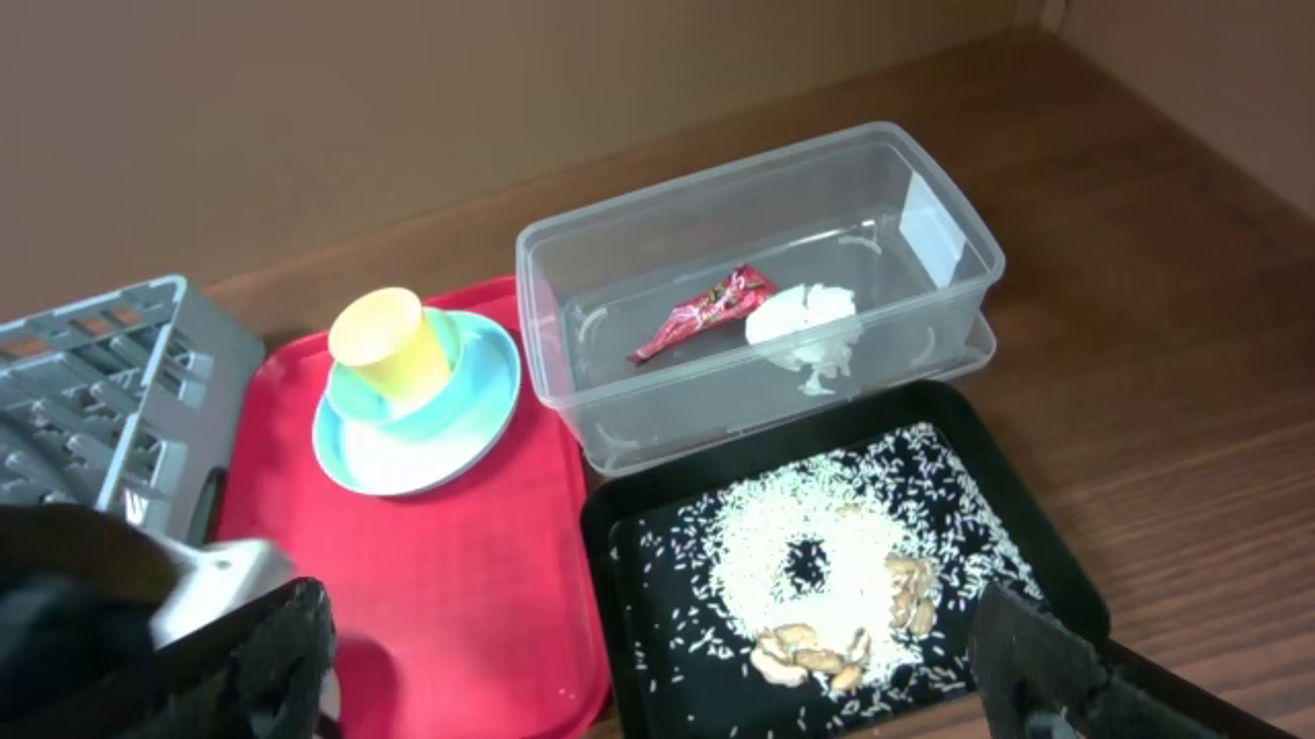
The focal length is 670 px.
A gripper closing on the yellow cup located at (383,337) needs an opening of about 6.5 cm.
